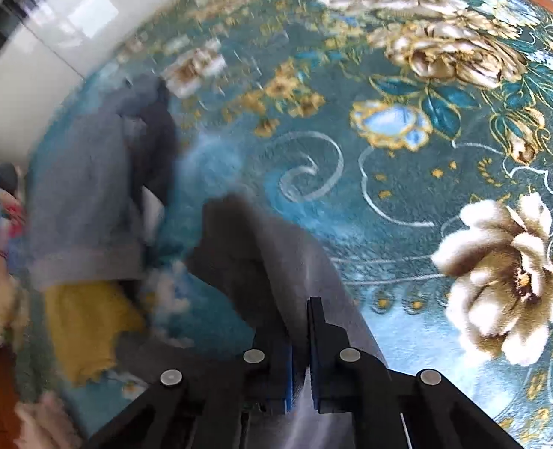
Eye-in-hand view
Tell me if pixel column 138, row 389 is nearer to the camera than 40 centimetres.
Yes.

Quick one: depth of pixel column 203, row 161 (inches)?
11.9 inches.

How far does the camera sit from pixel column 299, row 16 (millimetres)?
350 millimetres.

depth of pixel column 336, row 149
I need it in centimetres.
24.4 centimetres.

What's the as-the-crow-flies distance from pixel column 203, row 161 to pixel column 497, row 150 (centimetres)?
32.1 centimetres.

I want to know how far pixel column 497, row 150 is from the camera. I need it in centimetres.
18.1 centimetres.

